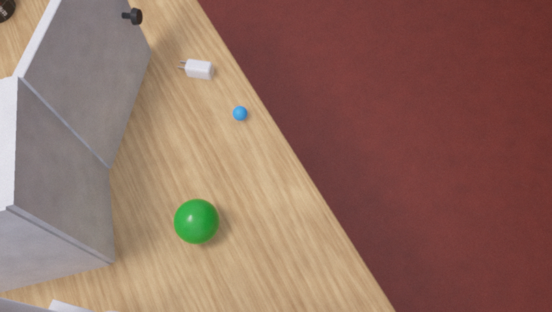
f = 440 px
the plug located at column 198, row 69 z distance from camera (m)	0.767
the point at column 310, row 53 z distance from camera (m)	1.593
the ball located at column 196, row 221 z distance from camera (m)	0.606
